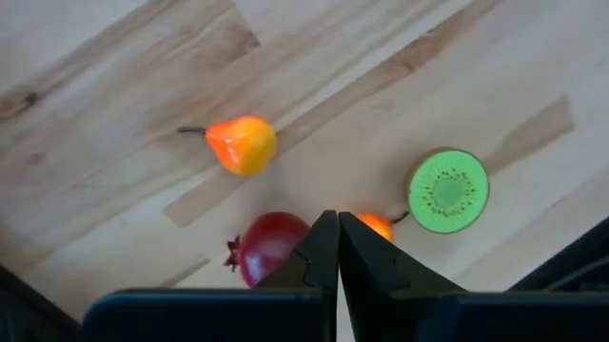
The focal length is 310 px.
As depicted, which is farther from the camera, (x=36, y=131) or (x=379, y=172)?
(x=379, y=172)

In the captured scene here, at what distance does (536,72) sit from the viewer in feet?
0.685

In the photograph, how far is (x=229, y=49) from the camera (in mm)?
157

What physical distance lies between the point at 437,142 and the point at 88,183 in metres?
0.208

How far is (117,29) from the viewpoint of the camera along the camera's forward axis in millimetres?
143

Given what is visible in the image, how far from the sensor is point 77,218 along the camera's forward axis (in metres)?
0.163

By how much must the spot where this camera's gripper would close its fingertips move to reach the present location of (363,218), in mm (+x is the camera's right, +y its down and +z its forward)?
(25, 9, 84)

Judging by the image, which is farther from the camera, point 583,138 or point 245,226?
point 583,138

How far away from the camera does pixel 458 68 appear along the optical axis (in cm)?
19.3

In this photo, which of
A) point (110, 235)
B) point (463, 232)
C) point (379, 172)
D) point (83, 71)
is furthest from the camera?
point (463, 232)

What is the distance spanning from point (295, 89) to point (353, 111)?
3.8 cm

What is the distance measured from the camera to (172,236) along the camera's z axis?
0.179 meters

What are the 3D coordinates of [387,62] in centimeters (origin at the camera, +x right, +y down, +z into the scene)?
(4.8, -6.6, 18.0)

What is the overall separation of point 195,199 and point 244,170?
44mm

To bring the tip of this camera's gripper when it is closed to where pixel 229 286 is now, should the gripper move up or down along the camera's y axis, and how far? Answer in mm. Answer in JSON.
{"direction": "down", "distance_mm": 54}

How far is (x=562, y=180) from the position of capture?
0.806ft

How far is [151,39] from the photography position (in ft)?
0.483

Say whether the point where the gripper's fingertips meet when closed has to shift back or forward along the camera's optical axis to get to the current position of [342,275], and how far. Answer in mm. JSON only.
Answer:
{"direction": "back", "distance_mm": 19}

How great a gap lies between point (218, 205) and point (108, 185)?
0.058 metres

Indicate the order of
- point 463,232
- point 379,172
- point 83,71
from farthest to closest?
1. point 463,232
2. point 379,172
3. point 83,71

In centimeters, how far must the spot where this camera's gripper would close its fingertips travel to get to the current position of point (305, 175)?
8.2

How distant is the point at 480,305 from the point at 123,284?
0.200 meters

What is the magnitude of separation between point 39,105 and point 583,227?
1.313 ft

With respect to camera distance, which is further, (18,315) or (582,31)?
(582,31)

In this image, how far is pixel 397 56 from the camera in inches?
7.13

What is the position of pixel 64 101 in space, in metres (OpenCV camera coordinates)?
(-0.116, -0.035, 0.146)

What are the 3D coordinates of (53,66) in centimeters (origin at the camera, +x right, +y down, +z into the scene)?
(-11.7, -4.9, 14.1)
